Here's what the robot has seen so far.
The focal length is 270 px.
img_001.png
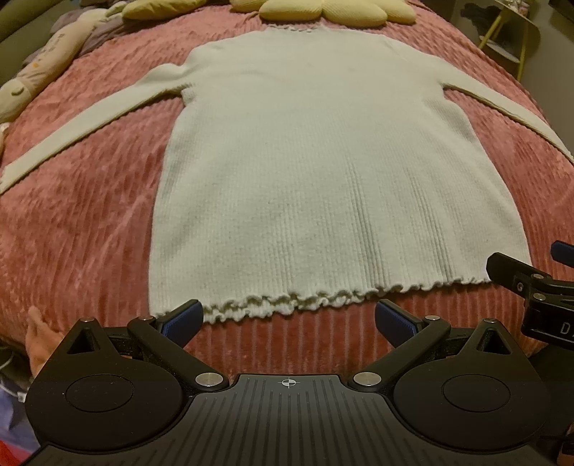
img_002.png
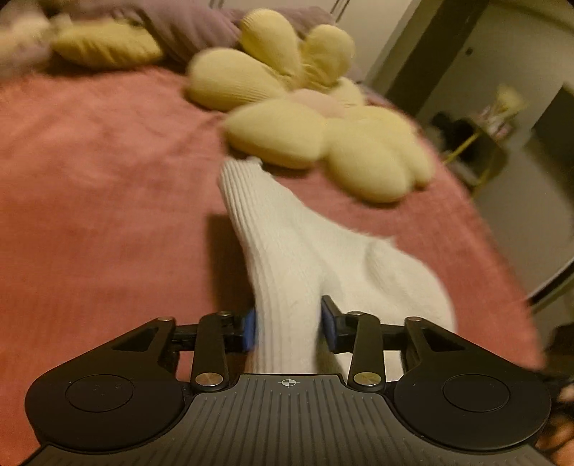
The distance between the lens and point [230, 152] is 0.339m.
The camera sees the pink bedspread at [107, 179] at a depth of 0.243m.
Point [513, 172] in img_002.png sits 1.427m from the camera.
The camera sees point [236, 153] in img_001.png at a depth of 0.251m.
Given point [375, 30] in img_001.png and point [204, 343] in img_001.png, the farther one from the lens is point [375, 30] in img_001.png.
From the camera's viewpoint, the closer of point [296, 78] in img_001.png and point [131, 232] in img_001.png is point [131, 232] in img_001.png.
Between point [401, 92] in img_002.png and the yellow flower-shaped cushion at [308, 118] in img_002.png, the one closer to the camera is the yellow flower-shaped cushion at [308, 118] in img_002.png.
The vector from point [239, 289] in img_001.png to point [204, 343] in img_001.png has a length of 0.052m.
